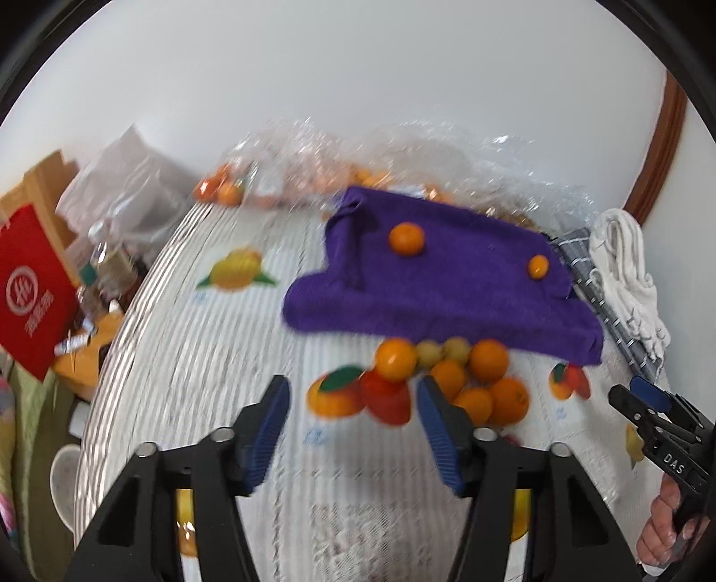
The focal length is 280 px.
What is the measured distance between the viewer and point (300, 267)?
0.937 feet

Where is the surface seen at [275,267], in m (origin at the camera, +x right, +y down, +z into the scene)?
(-0.082, -0.046, 0.281)

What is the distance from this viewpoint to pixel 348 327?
0.772ft

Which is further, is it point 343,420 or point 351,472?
point 343,420

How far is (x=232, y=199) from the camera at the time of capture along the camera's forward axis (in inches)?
13.20

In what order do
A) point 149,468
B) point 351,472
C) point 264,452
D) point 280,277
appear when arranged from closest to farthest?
point 149,468 < point 264,452 < point 351,472 < point 280,277

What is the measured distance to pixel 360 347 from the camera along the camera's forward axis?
0.236m

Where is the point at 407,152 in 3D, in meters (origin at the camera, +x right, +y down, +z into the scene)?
(0.080, -0.238, 0.361)

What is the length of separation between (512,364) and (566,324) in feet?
0.436

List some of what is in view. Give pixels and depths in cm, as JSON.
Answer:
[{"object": "striped tablecloth", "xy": [202, 358], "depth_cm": 20.4}, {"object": "purple towel", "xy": [443, 278], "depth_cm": 30.2}, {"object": "white wall", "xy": [358, 90], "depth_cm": 33.3}]

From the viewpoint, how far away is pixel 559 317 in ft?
0.961

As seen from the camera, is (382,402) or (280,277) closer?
(382,402)

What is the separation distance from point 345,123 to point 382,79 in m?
0.100

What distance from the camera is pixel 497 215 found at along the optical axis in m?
0.384

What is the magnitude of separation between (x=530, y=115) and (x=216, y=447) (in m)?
0.596

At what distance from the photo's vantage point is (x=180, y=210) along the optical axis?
41.7 cm

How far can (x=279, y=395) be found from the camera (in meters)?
0.093

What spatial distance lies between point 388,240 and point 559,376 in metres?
0.263
